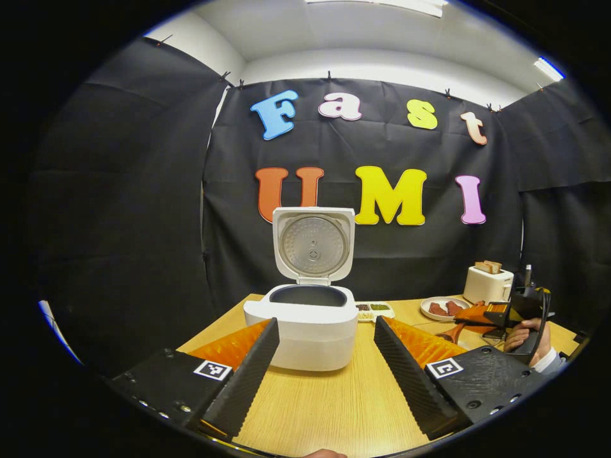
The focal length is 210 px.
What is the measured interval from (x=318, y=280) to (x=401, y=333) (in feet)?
1.555

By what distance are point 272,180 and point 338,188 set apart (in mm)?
306

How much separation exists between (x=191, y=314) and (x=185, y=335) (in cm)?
13.2

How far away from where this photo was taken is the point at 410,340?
0.094m

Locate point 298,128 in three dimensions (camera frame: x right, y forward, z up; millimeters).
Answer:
(-52, 892, 561)

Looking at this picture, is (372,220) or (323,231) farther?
(372,220)

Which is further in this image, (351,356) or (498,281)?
(498,281)

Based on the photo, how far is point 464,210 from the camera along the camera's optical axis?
2.549 ft

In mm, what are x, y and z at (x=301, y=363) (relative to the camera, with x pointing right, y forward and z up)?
(-18, 304, -287)

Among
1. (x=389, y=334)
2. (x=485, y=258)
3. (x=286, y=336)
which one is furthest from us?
(x=485, y=258)

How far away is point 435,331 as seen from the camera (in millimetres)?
437

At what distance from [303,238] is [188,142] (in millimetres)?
770

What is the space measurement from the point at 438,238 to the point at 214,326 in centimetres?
100.5

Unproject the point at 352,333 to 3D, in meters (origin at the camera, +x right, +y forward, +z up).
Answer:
(0.076, 0.299, -0.203)

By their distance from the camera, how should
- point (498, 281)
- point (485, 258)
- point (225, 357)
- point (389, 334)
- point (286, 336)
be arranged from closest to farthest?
point (225, 357)
point (389, 334)
point (286, 336)
point (498, 281)
point (485, 258)

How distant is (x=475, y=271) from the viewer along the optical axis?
1.874 ft

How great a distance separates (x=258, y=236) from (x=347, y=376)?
0.738 m

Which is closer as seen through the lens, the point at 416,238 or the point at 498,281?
the point at 498,281

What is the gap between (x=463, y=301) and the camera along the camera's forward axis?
547 mm

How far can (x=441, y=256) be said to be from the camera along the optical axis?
2.661 ft

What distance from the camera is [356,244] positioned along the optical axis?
873 mm

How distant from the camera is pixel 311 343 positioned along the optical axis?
289mm

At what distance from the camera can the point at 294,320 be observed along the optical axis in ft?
0.952
